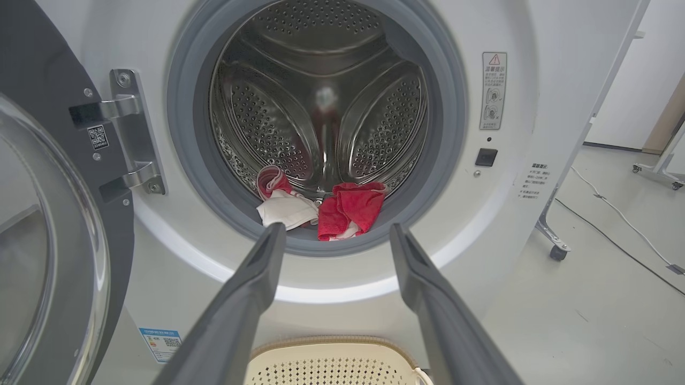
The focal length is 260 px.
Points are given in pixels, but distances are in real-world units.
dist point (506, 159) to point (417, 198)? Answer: 10.9 cm
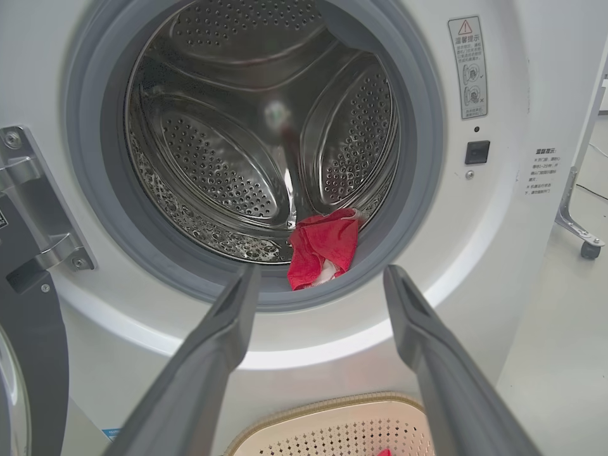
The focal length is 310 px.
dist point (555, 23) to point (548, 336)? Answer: 64.5 cm
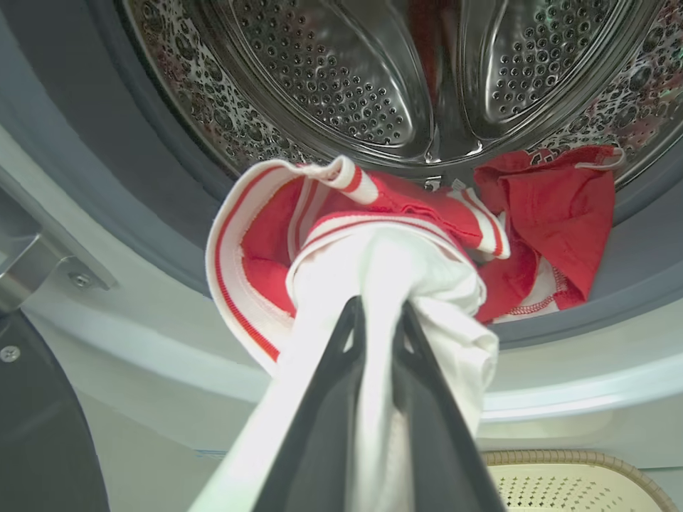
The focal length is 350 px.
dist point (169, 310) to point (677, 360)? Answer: 30.7 cm
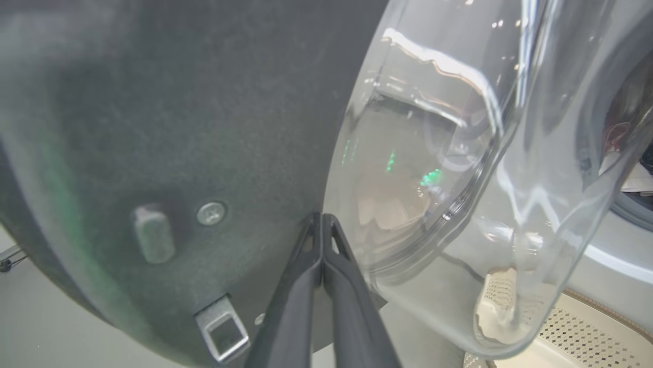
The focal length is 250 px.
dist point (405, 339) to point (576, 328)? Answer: 31.8 cm
